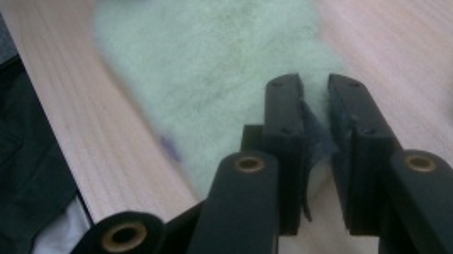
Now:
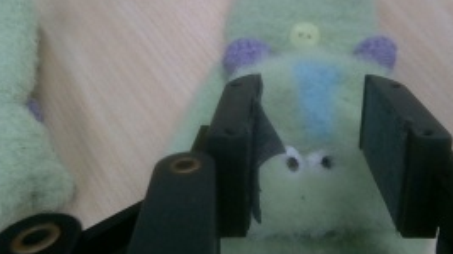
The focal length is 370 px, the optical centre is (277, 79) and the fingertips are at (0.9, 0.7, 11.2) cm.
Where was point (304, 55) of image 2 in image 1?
out of view
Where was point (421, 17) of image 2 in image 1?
out of view
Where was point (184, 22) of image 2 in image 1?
out of view
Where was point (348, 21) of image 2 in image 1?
out of view
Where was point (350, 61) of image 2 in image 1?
out of view
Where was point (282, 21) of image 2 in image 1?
out of view
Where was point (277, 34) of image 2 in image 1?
out of view
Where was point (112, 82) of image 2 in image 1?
[376, 26]
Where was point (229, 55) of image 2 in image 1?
out of view
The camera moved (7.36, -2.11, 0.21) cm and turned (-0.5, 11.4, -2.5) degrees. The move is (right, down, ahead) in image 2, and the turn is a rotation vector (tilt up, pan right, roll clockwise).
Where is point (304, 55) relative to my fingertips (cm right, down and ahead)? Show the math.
Same point in image 1: out of view, so can't triangulate
Estimated depth ≈ 12.5 cm
Right of the camera = (x - centre x) * depth / focal length = (304 - 277) * 12.5 / 370 = 0.9 cm
Down from the camera = (y - centre y) * depth / focal length = (55 - 79) * 12.5 / 370 = -0.8 cm
Offset = (right, down, depth) - fingertips = (0.9, -0.8, 12.5) - (0.9, 0.7, 11.2) = (0.0, -1.5, 1.3) cm
Between the fingers? no
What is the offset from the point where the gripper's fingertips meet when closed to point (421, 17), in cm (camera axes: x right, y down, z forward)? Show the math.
Same point in image 1: out of view, so can't triangulate
Estimated depth ≈ 15.9 cm
Right of the camera = (x - centre x) * depth / focal length = (421 - 277) * 15.9 / 370 = 6.2 cm
Down from the camera = (y - centre y) * depth / focal length = (17 - 79) * 15.9 / 370 = -2.7 cm
Offset = (right, down, depth) - fingertips = (6.2, -2.7, 15.9) - (0.9, 0.7, 11.2) = (5.3, -3.4, 4.7) cm
Between the fingers? no
